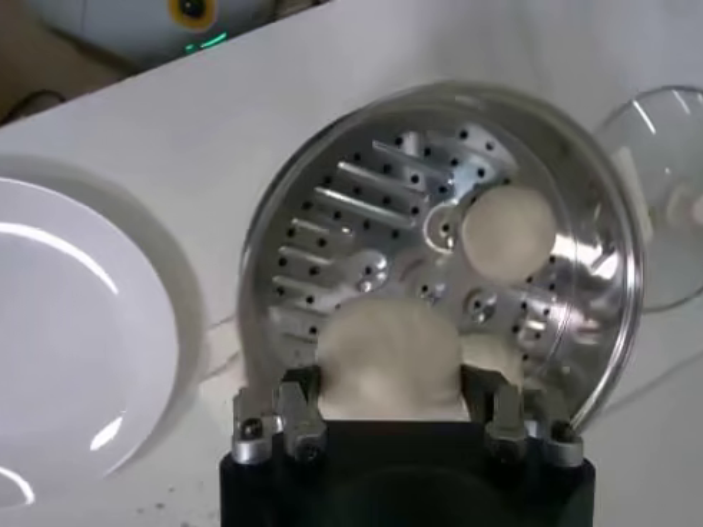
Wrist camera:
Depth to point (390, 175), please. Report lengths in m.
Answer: 0.363 m
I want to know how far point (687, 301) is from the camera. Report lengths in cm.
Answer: 63.3 cm
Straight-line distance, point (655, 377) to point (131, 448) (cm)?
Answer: 67.4 cm
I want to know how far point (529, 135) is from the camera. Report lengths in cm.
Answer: 35.2 cm
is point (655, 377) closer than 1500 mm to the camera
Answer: yes
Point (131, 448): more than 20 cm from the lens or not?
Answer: yes
